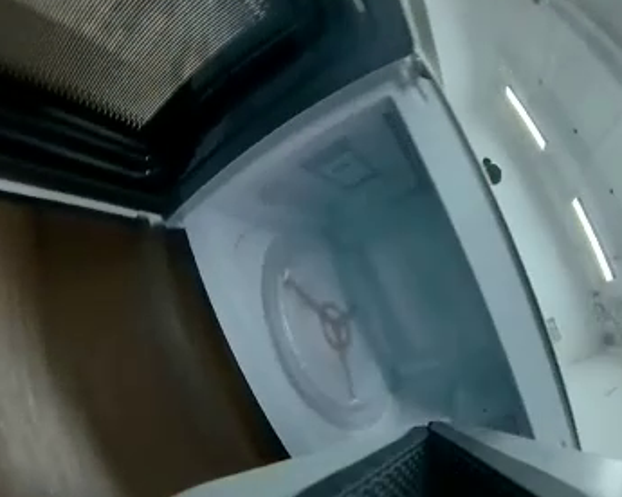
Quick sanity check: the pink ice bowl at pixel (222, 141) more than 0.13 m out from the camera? I don't see any pink ice bowl in this image.
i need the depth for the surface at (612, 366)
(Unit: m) 2.01 m
